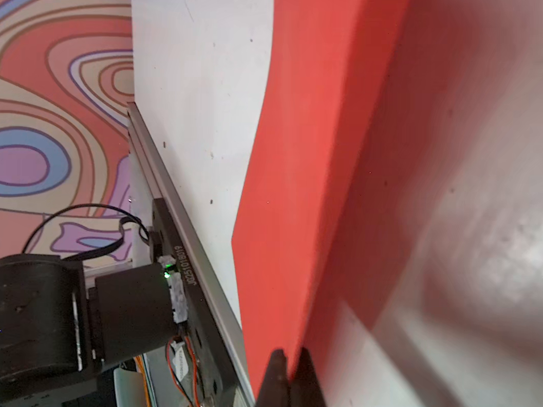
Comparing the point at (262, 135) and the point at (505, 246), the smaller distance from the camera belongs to the point at (505, 246).
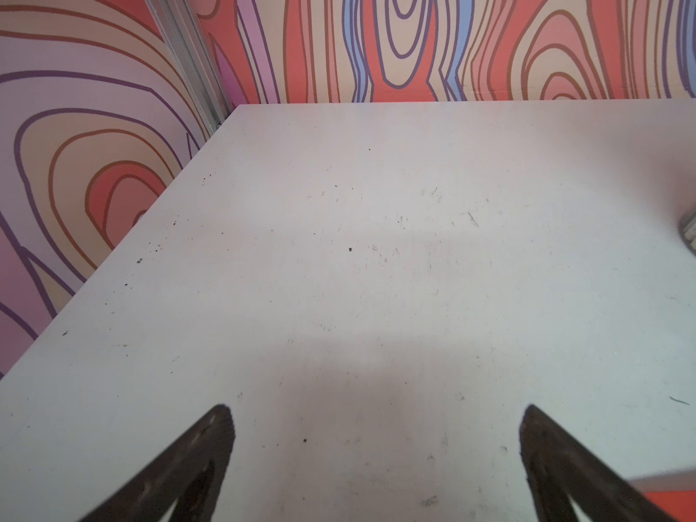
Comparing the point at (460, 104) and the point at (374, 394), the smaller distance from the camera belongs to the point at (374, 394).
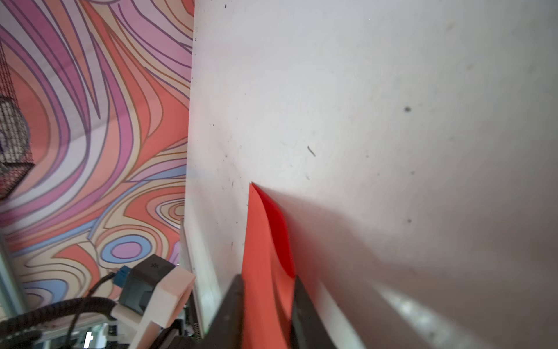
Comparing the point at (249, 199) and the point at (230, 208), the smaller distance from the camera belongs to the point at (249, 199).
